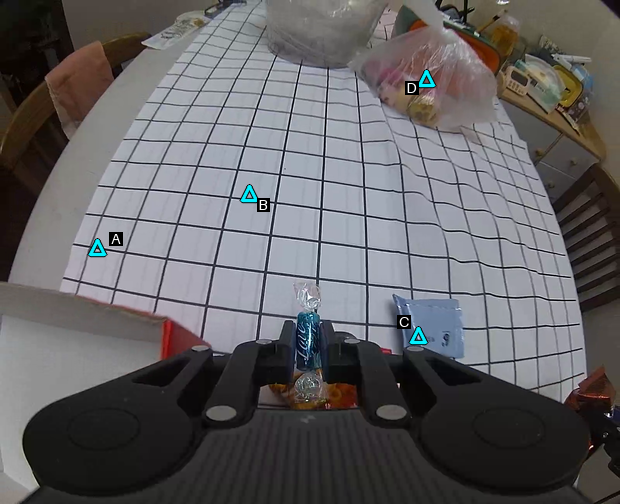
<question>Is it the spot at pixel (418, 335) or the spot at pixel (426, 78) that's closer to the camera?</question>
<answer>The spot at pixel (418, 335) is closer.</answer>
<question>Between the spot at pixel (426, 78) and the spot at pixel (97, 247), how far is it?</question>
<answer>roughly 18 inches</answer>
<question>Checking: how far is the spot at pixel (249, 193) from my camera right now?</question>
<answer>The depth is 11 inches.</answer>
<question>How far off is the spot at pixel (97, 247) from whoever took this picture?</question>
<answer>Around 9 inches.</answer>
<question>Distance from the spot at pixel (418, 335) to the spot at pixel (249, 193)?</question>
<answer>My estimate is 8 inches.</answer>
